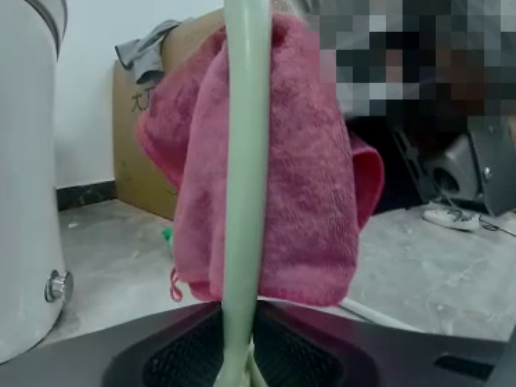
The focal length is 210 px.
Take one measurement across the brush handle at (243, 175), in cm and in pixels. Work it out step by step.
Real size ≈ 1.6 cm
Edge pixels: (228, 175), (266, 175)
Size in pixels = 266 − 228 = 38 px
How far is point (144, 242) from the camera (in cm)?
54.0
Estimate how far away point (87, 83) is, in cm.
69.2
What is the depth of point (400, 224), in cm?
74.7
